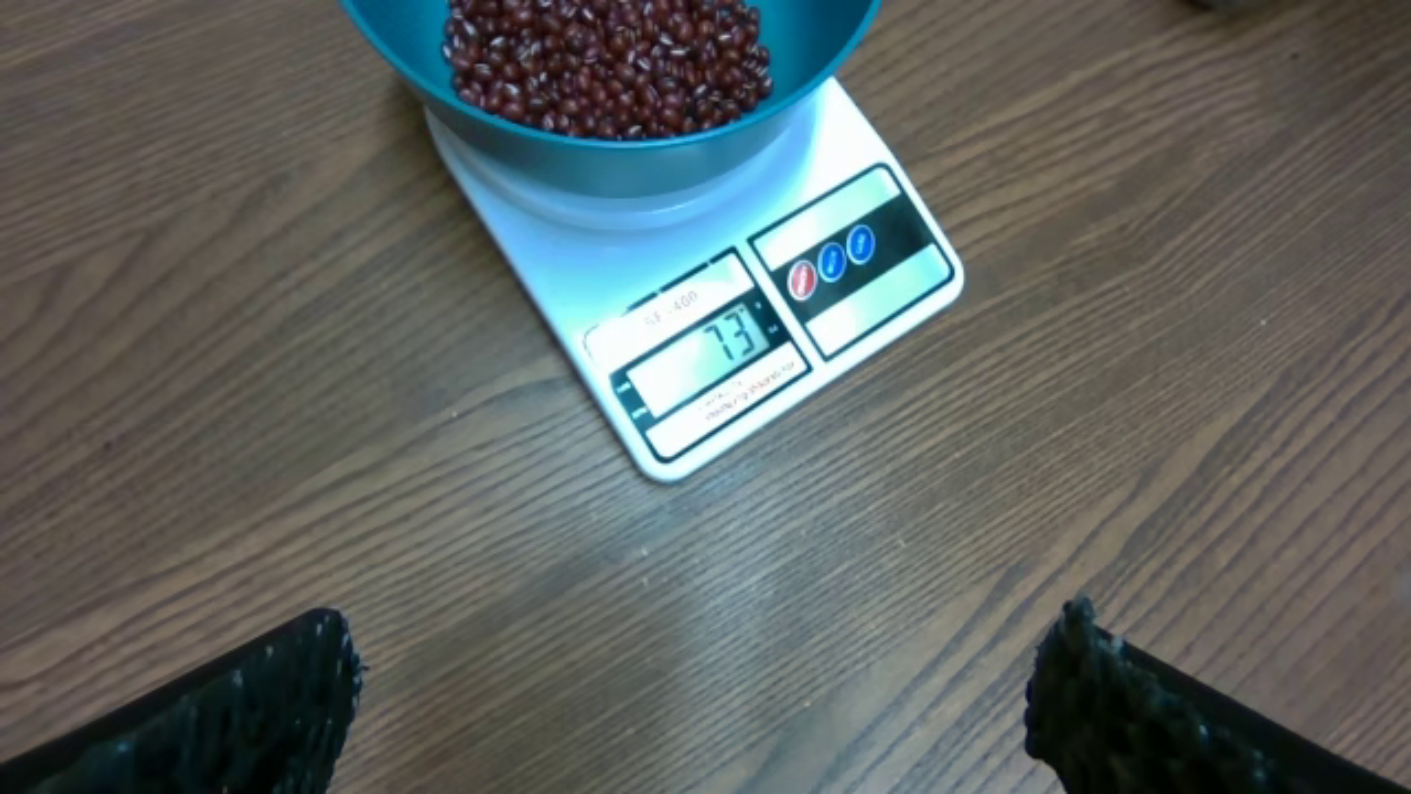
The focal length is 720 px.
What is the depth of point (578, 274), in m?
0.262
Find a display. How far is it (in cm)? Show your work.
Pixel: (728, 342)
Edges: (643, 393), (757, 323)
Size in the image = √((757 - 643)² + (393 - 323)²) = 134 px
Actual size ≈ 5.0 cm
Depth = focal length × actual size / size in the image = 720 × 5.0 / 134 = 26.9 cm
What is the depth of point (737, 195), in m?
0.271
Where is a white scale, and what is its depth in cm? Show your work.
Pixel: (722, 290)
Edges: (540, 308), (856, 107)
Size in the image = √((856 - 540)² + (308 - 107)²) = 375 px
Actual size ≈ 15.1 cm
Depth = focal length × actual size / size in the image = 720 × 15.1 / 375 = 29.0 cm
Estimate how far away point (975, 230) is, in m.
0.309
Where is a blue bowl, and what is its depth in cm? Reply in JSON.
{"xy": [810, 31], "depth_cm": 25.2}
